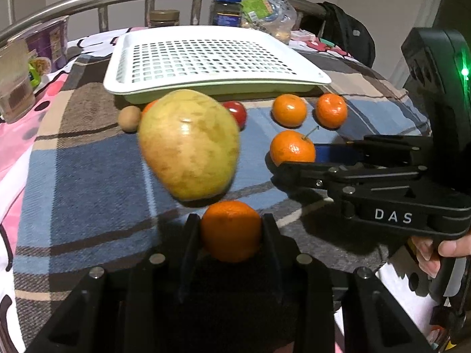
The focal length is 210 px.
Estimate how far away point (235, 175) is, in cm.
17.5
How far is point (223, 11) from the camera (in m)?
0.355
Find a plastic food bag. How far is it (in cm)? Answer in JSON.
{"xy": [267, 11], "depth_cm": 39.9}
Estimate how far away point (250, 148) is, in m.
0.199
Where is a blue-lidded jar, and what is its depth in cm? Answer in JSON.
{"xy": [226, 9], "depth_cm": 35.3}
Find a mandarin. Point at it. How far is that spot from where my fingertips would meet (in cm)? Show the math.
Where the fingertips would meet: at (229, 220), depth ~ 13.1 cm
Mandarin: at (231, 231), depth ~ 10.3 cm
Forward = object depth - fingertip depth = 10.3 - 13.1 = -2.8 cm
Right of the fingertips ~ 0.1 cm
Down from the fingertips ~ -0.1 cm
Distance = sqrt(forward**2 + right**2 + down**2) = sqrt((-2.8)**2 + 0.1**2 + (-0.1)**2) = 2.8 cm
